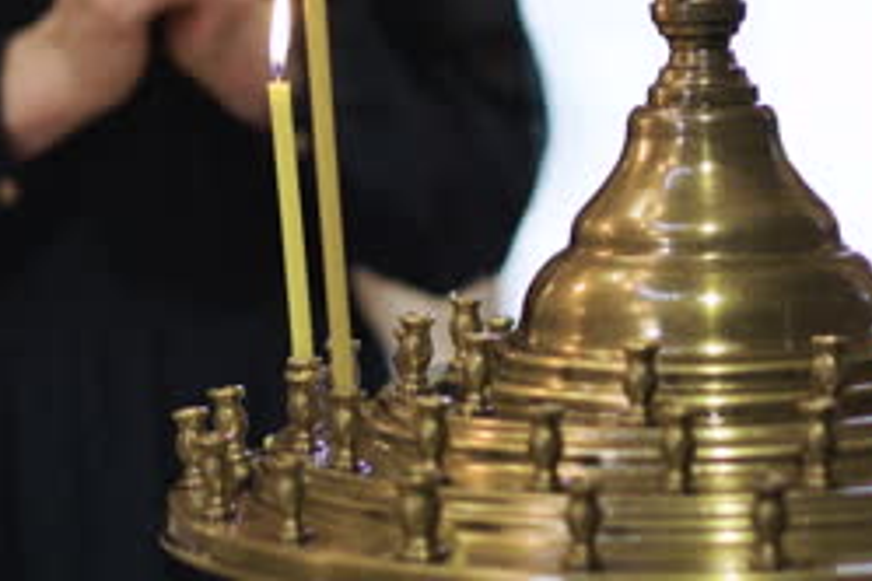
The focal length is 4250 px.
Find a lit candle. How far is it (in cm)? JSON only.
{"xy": [323, 75], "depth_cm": 145.1}
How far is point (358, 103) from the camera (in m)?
2.086
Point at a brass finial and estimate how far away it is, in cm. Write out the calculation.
Location: (190, 449)
Edge pixels: (187, 407), (197, 509)
Apparent span = √((197 - 187)² + (509 - 407)²) = 102 px
Physical span ≈ 3.4 cm
Distance from the camera = focal length · physical span / apparent span = 4250 · 3.4 / 102 = 141.7 cm
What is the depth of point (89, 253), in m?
2.084
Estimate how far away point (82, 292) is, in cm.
207.7
